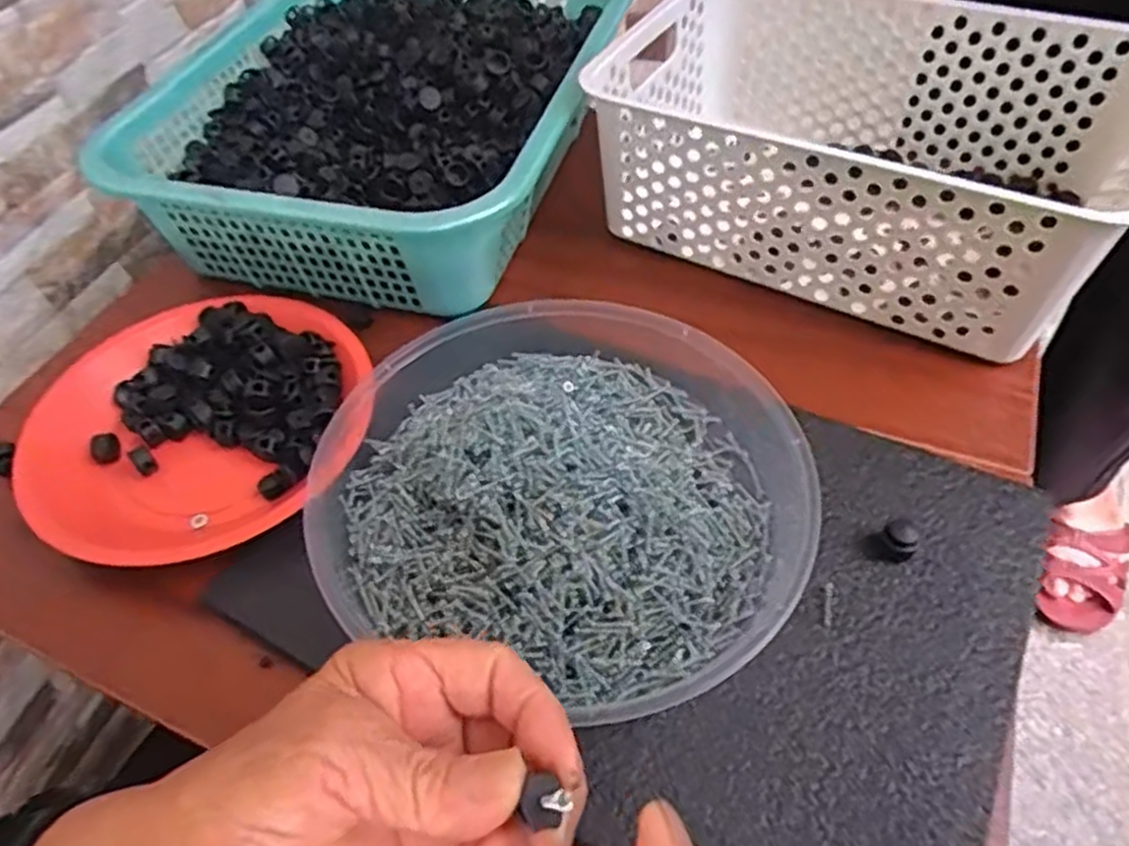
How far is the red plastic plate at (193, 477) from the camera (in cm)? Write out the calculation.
Endpoints: (20, 516), (365, 346)
Real size ~ 21.9 cm
Size in pixels = sqrt((365 - 20)**2 + (516 - 346)**2) = 385 px
Focal length ~ 760 px
Depth = focal length * real size / size in pixels = 760 * 21.9 / 385 = 43.2 cm
